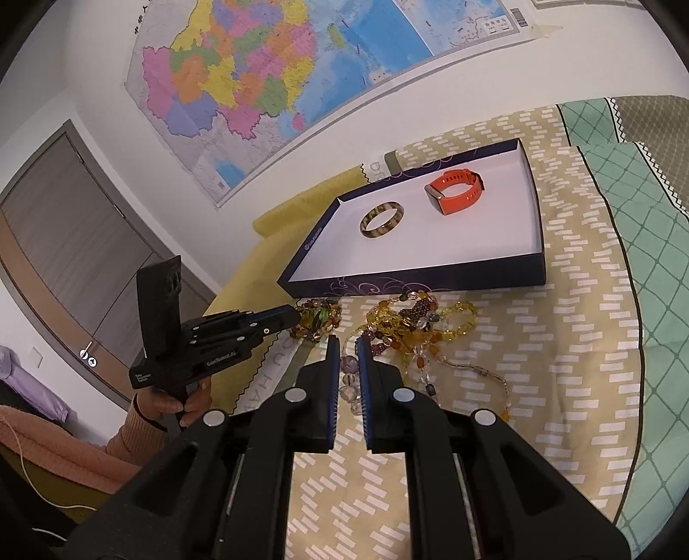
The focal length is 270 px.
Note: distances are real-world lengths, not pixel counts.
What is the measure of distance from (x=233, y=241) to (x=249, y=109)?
1.977 ft

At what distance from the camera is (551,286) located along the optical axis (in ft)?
0.471

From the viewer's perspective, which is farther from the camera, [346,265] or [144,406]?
[346,265]

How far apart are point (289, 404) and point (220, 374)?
0.319 meters

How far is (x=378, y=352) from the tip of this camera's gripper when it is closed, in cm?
8.2

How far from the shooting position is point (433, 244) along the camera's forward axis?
25.0 centimetres

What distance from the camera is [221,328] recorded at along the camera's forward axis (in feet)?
0.843

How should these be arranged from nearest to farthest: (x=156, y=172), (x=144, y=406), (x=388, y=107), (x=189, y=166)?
1. (x=144, y=406)
2. (x=388, y=107)
3. (x=189, y=166)
4. (x=156, y=172)

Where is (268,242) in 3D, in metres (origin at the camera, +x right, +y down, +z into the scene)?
(-0.195, -0.085, 0.630)

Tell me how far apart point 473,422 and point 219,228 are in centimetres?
104.0

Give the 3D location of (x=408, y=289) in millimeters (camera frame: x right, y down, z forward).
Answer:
(53, 11, 224)

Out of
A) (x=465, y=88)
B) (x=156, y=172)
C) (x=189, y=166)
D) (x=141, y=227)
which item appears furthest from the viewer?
(x=141, y=227)

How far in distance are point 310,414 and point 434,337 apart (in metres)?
0.131

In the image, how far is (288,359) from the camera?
0.267m

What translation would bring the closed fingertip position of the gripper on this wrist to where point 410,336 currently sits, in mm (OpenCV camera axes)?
(46, 8, 62)

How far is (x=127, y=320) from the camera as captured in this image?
1.089 meters

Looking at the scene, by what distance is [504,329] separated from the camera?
0.150 metres

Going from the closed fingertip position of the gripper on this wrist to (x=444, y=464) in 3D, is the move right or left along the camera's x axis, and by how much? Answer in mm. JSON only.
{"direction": "right", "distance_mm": 21}

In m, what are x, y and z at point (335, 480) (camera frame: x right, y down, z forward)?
(-0.008, 0.139, 0.142)

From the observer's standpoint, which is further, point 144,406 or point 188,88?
point 188,88

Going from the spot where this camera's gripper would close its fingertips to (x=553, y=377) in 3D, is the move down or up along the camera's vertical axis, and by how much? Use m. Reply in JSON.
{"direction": "down", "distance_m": 0.020}

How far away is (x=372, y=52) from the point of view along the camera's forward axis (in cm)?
28.5

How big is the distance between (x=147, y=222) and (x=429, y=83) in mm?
1559

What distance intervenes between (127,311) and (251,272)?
117.9 cm

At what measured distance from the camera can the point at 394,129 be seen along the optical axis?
1.249 ft

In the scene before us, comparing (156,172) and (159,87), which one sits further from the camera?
(156,172)

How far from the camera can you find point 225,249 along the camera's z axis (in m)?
1.052
